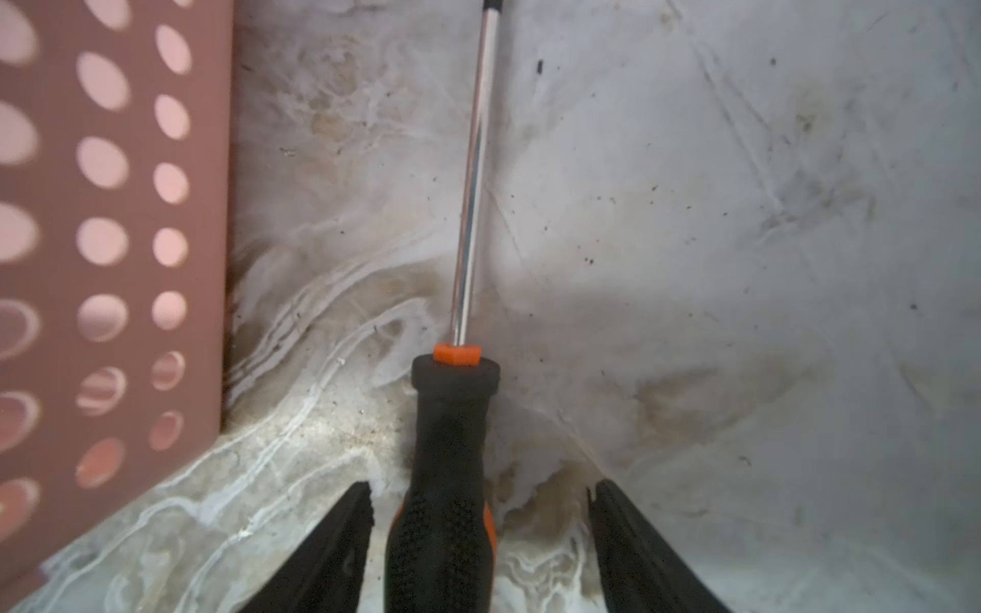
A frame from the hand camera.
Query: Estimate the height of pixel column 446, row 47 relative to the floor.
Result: About 0.000 m.
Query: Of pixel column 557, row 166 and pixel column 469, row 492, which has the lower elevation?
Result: Pixel column 557, row 166.
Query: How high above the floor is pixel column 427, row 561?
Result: About 0.027 m.
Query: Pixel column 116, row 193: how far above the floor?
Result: About 0.037 m.
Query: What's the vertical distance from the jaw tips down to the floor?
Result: About 0.016 m.
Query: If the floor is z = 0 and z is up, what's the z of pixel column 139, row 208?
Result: About 0.032 m.
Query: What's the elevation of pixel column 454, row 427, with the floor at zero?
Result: About 0.021 m.
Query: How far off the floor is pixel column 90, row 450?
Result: About 0.041 m.
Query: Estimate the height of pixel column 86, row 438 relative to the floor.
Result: About 0.042 m.
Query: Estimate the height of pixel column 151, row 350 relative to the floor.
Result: About 0.028 m.
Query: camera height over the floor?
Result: About 0.107 m.
